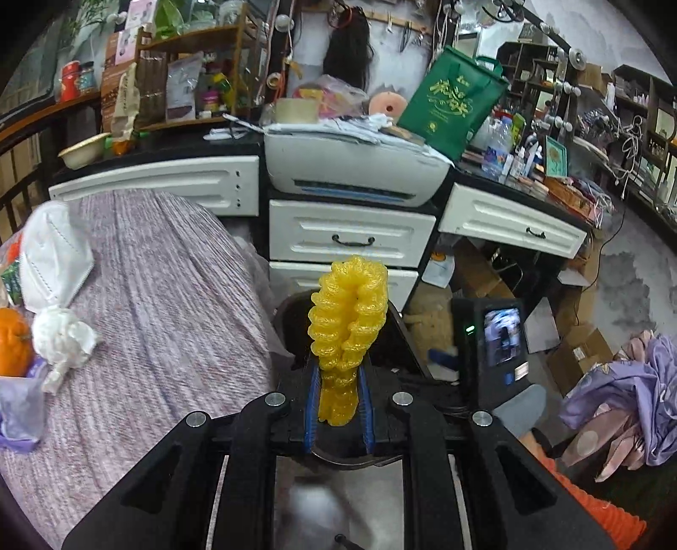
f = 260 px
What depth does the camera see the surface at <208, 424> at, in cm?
Approx. 6.4 centimetres.
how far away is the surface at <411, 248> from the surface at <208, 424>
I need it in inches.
Approx. 27.6 inches.
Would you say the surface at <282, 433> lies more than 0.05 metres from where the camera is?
Yes.
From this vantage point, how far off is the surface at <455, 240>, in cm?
Approx. 108.9 centimetres.
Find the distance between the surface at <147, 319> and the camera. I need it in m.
Approx. 0.170 metres.
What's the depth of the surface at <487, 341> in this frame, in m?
Approx. 0.166 metres.
